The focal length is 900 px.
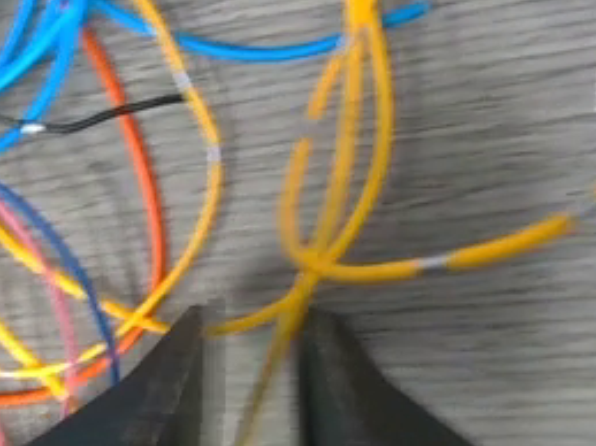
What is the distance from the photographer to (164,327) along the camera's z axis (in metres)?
0.16

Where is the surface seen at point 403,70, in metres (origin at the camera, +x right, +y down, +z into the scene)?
(0.016, -0.024, 0.140)

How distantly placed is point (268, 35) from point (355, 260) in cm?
3.9

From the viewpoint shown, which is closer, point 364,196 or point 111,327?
point 364,196

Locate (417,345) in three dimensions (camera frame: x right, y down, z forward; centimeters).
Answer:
(1.9, 2.0, 14.8)

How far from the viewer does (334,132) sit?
5.73 inches

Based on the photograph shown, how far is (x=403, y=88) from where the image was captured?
0.461ft

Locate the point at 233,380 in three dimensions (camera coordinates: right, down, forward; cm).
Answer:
(-1.2, 2.8, 16.1)

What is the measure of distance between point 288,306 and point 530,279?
0.132 feet

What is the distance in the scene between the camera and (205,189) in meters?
0.15

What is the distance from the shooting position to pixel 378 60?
138 mm

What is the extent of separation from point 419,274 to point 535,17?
43 mm

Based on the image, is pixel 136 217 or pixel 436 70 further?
pixel 136 217

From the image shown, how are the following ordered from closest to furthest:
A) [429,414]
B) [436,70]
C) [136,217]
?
[429,414] → [436,70] → [136,217]

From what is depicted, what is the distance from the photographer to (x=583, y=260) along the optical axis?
13.7 cm

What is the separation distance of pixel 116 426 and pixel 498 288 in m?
0.07

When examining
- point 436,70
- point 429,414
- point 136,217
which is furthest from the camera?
point 136,217

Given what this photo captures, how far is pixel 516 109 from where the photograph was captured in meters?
0.14

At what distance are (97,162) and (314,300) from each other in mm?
46

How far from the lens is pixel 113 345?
6.38 inches

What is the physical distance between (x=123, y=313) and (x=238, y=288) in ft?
0.07

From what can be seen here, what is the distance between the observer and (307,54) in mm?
143
